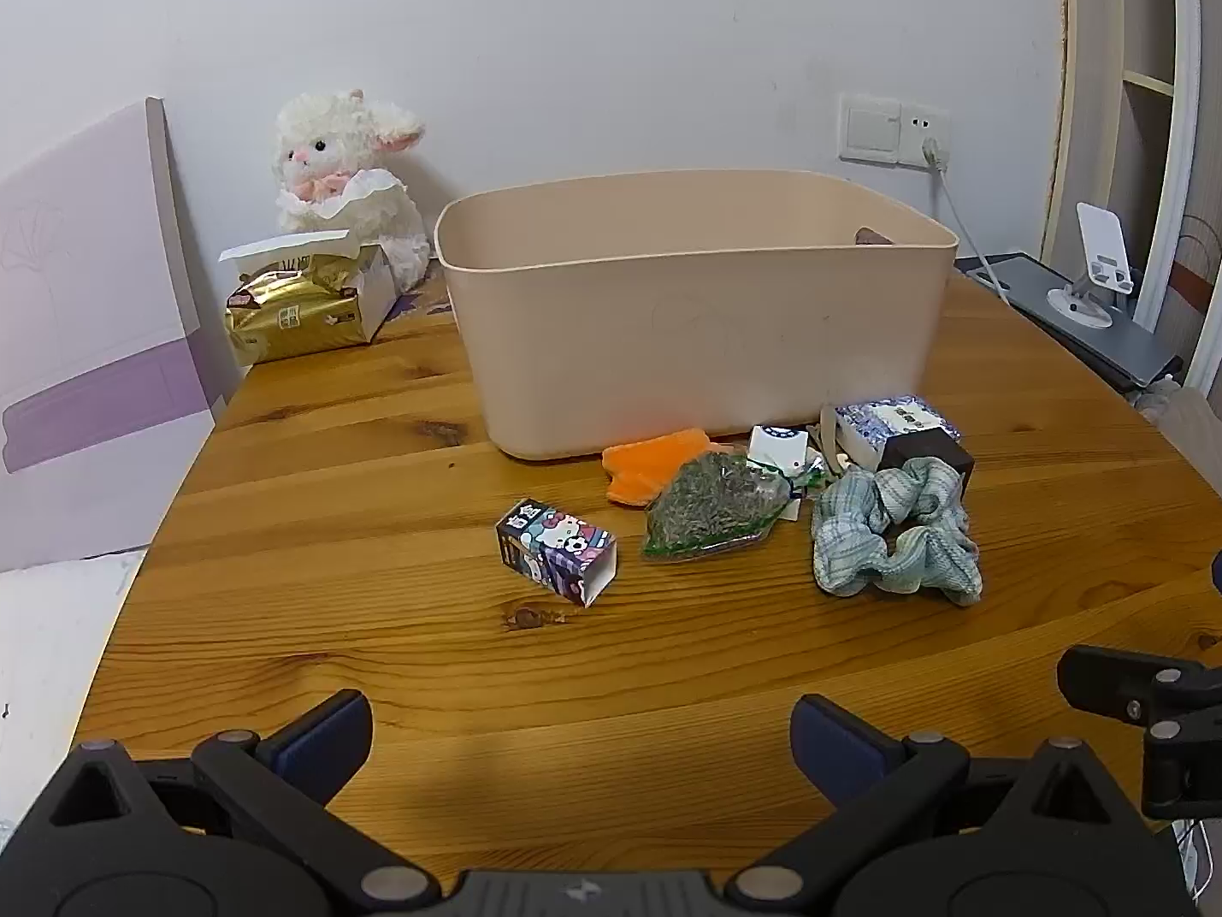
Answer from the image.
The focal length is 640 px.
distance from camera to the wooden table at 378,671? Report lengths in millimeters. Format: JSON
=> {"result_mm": 252}
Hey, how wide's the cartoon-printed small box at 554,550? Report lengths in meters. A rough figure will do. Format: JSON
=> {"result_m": 0.03}
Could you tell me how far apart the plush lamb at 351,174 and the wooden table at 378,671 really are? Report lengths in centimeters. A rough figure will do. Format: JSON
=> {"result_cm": 48}
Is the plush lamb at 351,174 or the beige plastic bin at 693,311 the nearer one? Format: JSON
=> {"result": "beige plastic bin"}
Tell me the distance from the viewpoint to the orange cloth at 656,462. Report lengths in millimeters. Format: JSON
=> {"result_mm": 302}
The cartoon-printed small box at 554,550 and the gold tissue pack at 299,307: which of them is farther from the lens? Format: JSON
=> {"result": "gold tissue pack"}
